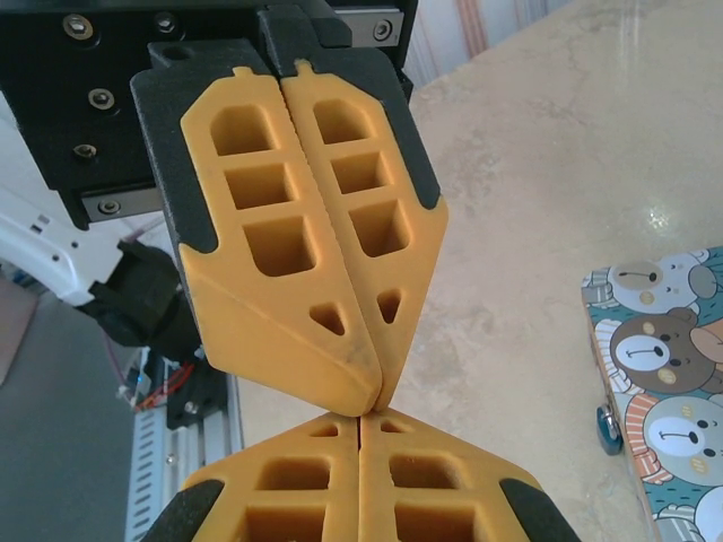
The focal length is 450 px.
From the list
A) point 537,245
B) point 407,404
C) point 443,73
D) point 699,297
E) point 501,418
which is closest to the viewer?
point 699,297

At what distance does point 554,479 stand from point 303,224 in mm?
300

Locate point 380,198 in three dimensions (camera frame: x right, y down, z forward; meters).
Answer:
(0.004, -0.014, 0.086)

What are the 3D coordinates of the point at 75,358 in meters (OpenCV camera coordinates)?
(-0.394, 0.125, 0.612)

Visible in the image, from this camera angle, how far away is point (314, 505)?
59mm

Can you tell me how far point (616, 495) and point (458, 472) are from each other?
28.2 centimetres

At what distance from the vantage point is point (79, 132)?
10.4cm

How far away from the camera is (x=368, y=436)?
7.7 cm

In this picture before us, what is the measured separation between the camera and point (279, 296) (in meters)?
0.07

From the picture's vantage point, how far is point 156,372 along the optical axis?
509mm

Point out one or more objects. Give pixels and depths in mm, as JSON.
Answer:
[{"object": "bear-print tin", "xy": [667, 374], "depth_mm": 243}, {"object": "padlock", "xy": [610, 429], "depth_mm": 268}]

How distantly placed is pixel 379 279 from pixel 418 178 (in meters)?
0.02

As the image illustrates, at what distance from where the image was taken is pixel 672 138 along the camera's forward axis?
16.63 inches

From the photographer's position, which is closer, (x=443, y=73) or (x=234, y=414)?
(x=234, y=414)

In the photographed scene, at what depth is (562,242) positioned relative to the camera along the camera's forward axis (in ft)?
1.33

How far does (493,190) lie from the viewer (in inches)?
18.79

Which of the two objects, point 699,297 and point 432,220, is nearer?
point 432,220

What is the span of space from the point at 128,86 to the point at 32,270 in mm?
352
